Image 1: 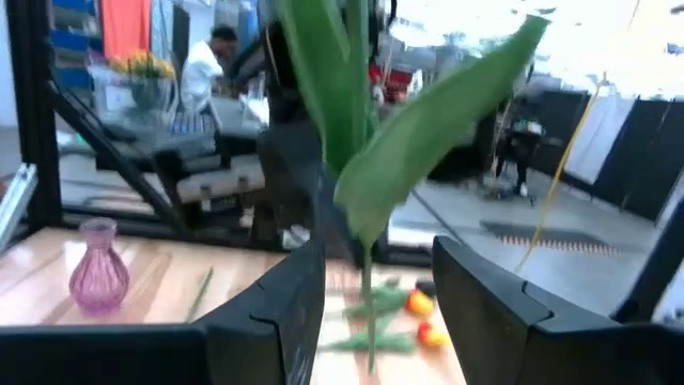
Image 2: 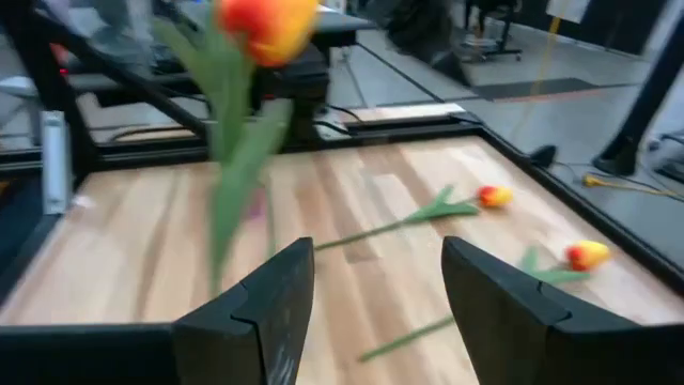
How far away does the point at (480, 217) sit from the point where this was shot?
~50.3 centimetres
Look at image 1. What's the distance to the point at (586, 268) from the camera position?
~304.8 centimetres
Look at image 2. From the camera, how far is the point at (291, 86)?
~56.4 centimetres
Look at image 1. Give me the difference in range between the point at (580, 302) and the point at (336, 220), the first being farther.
~233.3 centimetres
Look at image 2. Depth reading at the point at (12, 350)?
~3.6 centimetres
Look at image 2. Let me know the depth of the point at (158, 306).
~36.3 centimetres
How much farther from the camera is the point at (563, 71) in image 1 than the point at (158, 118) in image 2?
389.3 centimetres
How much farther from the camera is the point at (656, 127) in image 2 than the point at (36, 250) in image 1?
228.6 centimetres
